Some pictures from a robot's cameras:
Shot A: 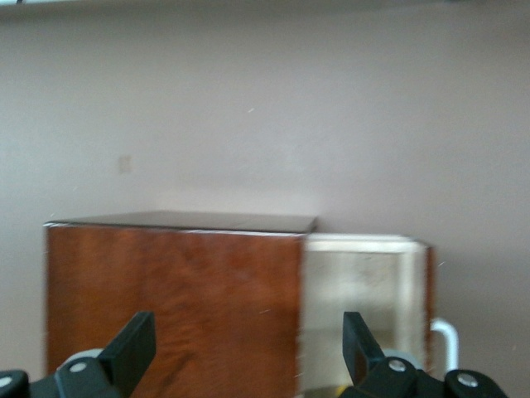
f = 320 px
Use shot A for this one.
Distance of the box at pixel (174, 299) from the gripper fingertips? 15.3 cm
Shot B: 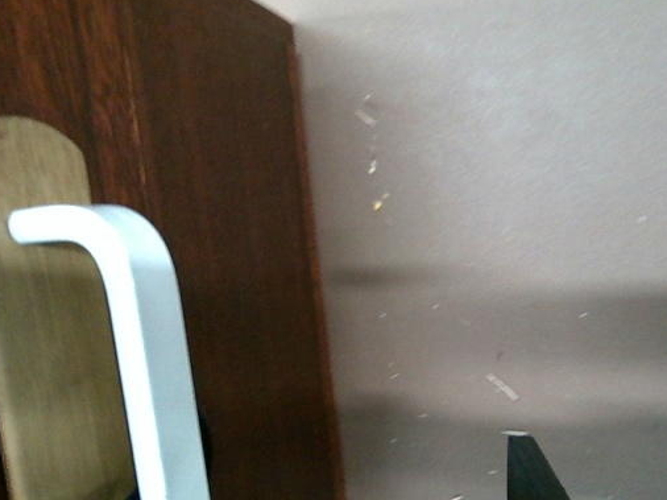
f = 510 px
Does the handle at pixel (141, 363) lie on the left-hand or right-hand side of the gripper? Left
